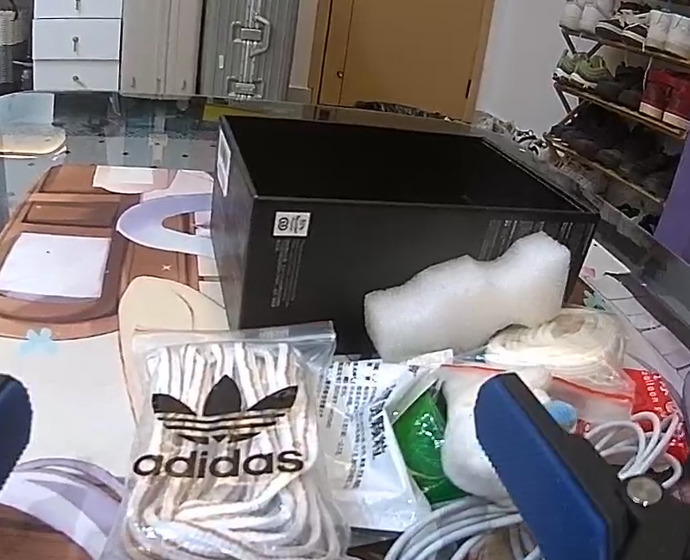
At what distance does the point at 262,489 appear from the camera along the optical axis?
0.13 meters

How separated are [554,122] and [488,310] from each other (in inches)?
89.61

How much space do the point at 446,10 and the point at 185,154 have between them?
2446 millimetres

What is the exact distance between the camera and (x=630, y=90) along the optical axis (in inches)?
60.00

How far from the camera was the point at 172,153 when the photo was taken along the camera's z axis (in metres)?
0.44

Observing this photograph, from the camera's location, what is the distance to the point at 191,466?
0.13 m

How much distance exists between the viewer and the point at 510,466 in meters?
0.10

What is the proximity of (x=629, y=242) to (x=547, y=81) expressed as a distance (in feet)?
6.77

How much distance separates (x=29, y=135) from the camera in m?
0.42

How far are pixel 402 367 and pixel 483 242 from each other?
0.221ft

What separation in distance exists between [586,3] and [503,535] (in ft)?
6.32

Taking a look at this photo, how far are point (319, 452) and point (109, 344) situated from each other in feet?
0.38

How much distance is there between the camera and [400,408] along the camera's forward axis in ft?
0.60

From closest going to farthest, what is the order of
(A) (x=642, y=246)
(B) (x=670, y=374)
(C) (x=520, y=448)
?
(C) (x=520, y=448) → (B) (x=670, y=374) → (A) (x=642, y=246)

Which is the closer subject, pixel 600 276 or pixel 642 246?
pixel 600 276

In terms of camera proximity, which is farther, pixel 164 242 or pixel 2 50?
pixel 2 50

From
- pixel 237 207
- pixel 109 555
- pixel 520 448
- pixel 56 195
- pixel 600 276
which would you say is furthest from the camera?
pixel 600 276

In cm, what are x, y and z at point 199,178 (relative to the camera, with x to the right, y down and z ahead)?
(-10.9, -7.7, 38.5)

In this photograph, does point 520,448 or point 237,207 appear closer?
point 520,448

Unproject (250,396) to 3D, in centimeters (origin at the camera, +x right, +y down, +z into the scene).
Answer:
(-2.8, 3.6, 16.0)

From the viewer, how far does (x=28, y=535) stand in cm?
12.6

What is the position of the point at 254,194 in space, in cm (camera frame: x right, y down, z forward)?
(-3.2, -3.1, 18.6)

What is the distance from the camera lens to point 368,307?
8.70 inches
